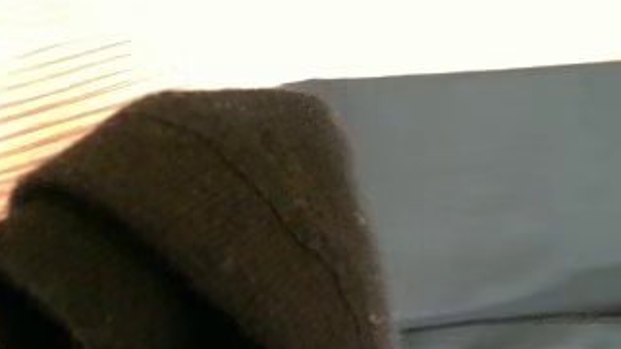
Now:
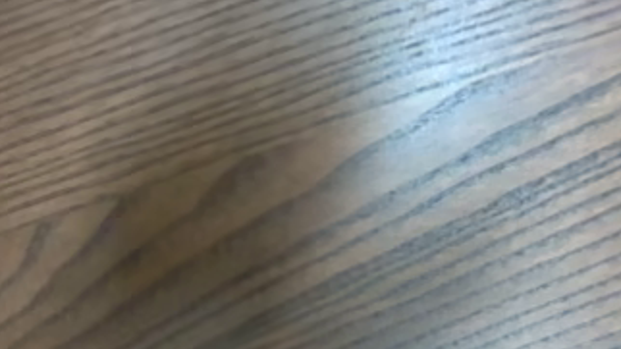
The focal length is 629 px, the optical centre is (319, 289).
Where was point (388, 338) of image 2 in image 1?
out of view
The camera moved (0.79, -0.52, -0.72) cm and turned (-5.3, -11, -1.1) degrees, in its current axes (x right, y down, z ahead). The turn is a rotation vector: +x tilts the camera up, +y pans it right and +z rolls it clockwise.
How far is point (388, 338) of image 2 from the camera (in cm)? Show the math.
Same point in image 1: out of view, so can't triangulate
Estimated depth: about 24.0 cm
